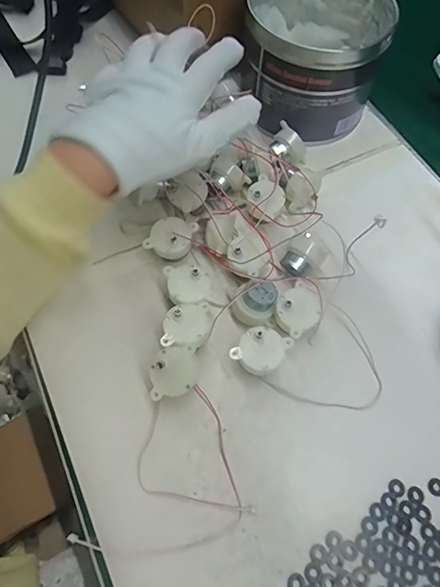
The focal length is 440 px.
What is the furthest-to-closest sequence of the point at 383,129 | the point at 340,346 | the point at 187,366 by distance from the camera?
the point at 383,129, the point at 340,346, the point at 187,366

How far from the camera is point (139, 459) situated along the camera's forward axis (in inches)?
11.77

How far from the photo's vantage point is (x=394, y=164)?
41.2cm

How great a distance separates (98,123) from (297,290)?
0.594 feet

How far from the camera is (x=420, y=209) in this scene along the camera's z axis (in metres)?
0.386

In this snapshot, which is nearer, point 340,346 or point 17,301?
point 17,301

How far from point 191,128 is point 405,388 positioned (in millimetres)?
239

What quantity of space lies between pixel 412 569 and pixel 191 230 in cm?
26.9

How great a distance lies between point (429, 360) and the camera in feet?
1.085

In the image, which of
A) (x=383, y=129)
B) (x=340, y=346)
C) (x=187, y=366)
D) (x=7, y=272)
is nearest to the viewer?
(x=7, y=272)

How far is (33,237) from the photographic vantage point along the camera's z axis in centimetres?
26.5

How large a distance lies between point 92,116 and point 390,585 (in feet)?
1.135

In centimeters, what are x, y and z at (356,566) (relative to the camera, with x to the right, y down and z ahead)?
(8.3, 16.6, 27.6)

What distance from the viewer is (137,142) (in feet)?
0.914

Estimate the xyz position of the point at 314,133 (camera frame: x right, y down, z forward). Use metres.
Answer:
(0.090, -0.153, 0.411)

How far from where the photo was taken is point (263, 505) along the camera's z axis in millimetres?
289

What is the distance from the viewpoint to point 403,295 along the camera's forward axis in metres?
0.352

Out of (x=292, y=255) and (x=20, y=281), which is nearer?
(x=20, y=281)

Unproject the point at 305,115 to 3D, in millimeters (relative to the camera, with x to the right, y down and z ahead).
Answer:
(78, -163, 393)

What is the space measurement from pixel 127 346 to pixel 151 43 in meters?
0.238

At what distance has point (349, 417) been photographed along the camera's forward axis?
0.314 m

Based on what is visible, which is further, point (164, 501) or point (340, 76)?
point (340, 76)
